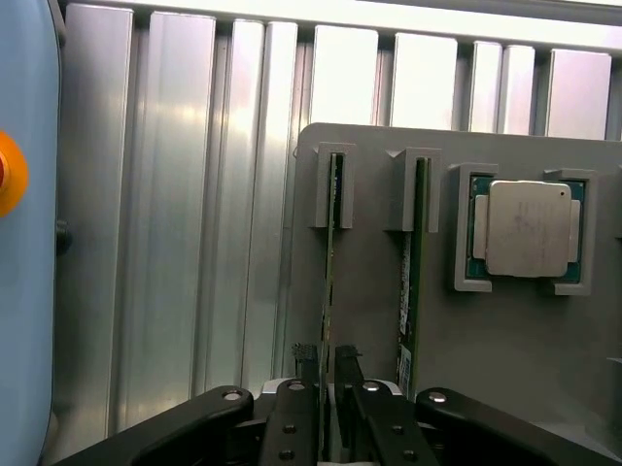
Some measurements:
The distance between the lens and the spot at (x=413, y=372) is 159 millimeters.
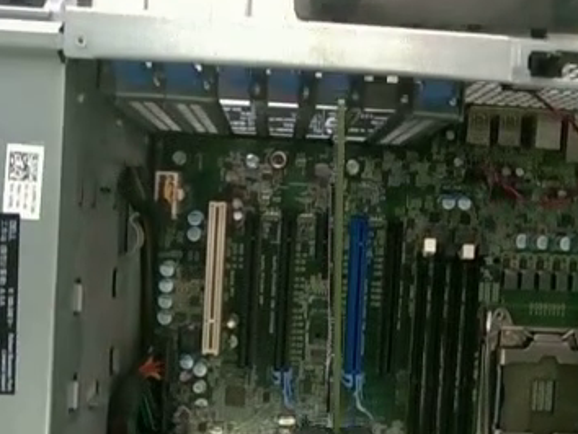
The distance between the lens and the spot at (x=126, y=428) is 303 millimeters.
